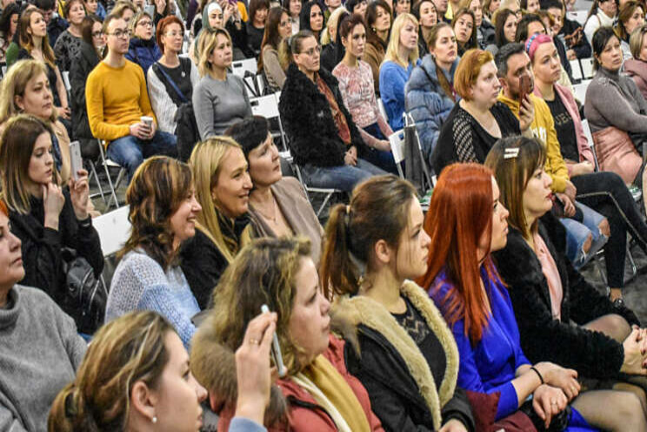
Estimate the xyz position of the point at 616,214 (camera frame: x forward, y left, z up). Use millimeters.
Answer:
(4309, -1498, 7)

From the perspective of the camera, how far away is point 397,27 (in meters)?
5.87

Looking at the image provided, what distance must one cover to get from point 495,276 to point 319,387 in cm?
103

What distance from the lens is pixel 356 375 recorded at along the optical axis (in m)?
2.09

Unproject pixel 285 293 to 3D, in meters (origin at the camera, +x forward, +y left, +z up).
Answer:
(1.76, 0.08, -0.16)

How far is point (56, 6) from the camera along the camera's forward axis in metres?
7.92

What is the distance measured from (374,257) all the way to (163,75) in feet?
11.5

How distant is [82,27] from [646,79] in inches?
151

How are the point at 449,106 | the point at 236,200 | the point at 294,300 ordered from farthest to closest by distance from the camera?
1. the point at 449,106
2. the point at 236,200
3. the point at 294,300

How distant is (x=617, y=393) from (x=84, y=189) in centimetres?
195

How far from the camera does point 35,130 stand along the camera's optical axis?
3000 mm

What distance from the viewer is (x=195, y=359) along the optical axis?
170 cm

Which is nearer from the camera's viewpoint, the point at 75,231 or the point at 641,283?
the point at 75,231

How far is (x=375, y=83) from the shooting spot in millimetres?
6383

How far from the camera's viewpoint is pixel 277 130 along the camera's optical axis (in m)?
6.20

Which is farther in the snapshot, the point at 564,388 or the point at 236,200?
the point at 236,200

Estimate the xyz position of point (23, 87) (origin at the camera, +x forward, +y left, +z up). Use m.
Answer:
(3.88, 1.38, 0.59)

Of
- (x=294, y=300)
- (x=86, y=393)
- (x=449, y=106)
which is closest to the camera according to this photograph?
(x=86, y=393)

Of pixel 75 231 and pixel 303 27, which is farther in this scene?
pixel 303 27

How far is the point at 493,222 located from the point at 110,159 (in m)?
3.17

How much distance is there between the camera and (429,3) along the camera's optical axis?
6.95 meters

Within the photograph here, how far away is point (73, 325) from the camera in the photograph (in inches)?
85.9

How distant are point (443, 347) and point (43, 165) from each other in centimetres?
159
